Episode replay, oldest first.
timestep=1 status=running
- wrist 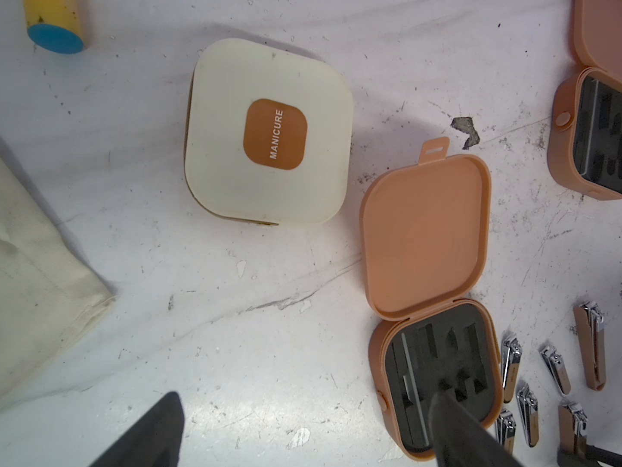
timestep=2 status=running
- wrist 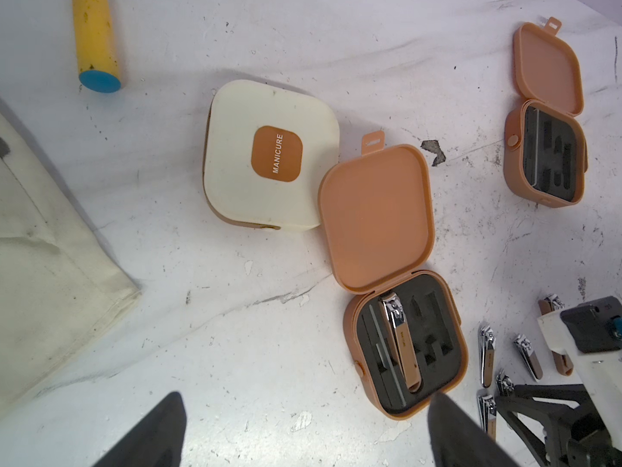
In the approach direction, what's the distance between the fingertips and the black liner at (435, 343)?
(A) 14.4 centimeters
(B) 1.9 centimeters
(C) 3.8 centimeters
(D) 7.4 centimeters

(A)

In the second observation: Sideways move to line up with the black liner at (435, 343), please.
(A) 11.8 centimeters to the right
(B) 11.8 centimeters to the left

(A)

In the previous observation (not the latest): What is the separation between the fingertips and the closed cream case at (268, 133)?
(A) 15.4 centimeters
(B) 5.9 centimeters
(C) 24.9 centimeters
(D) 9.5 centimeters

(A)

